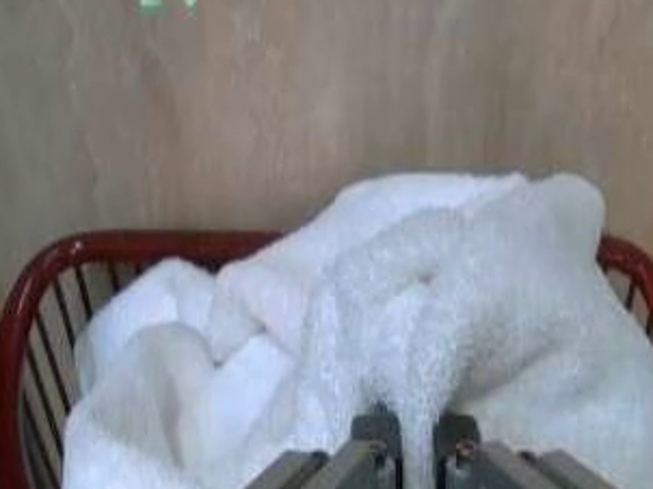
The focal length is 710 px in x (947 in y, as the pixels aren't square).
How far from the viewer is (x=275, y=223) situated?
48.5cm

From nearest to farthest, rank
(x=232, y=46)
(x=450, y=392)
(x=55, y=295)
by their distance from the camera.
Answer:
(x=450, y=392) → (x=232, y=46) → (x=55, y=295)

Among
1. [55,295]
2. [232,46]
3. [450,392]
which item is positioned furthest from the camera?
[55,295]

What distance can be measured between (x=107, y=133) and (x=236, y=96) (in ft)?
0.287

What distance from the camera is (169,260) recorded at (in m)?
0.468

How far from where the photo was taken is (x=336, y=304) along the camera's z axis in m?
0.230

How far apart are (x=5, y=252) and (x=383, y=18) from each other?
296mm

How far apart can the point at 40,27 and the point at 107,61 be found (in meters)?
0.040

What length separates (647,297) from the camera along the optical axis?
43.2 cm

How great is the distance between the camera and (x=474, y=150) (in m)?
0.453

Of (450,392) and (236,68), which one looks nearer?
(450,392)

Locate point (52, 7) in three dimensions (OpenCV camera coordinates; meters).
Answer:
(-0.158, -0.104, 0.413)

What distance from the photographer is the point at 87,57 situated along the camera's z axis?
0.428 m

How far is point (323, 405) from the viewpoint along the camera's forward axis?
226 mm

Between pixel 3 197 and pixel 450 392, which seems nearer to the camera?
pixel 450 392

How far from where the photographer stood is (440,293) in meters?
0.207

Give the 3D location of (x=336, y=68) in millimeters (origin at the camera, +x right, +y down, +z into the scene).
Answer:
(7, -81, 426)

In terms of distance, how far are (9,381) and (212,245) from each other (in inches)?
5.26

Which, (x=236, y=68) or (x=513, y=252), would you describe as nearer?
(x=513, y=252)

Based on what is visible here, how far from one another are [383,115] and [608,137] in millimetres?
150

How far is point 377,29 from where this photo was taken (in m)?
0.412

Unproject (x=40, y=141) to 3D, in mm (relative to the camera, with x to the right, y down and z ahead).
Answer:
(-183, -50, 460)

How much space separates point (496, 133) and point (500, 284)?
0.251m
